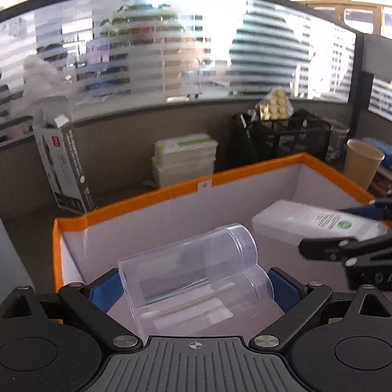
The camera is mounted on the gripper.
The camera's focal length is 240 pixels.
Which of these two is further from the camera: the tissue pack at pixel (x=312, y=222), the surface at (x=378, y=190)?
surface at (x=378, y=190)

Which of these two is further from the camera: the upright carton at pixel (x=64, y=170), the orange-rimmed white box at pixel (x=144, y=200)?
upright carton

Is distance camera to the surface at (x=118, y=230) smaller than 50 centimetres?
yes

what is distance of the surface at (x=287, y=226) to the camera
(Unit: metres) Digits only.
0.203

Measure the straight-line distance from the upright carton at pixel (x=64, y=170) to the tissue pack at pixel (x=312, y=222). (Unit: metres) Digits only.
0.311

